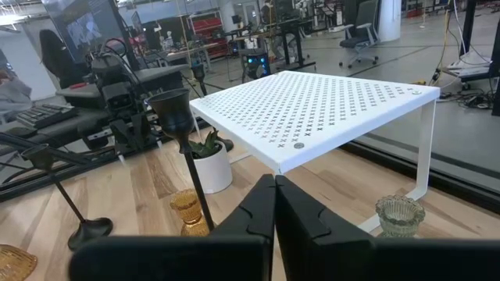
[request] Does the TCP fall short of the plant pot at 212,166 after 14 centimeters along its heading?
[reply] Yes
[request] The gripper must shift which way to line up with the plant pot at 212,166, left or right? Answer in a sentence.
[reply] Aligning the TCP with the plant pot at 212,166 requires a shift to the left.
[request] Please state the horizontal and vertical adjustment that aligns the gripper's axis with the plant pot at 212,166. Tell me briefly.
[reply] Shift 7.6 centimeters to the left and 14.1 centimeters down.
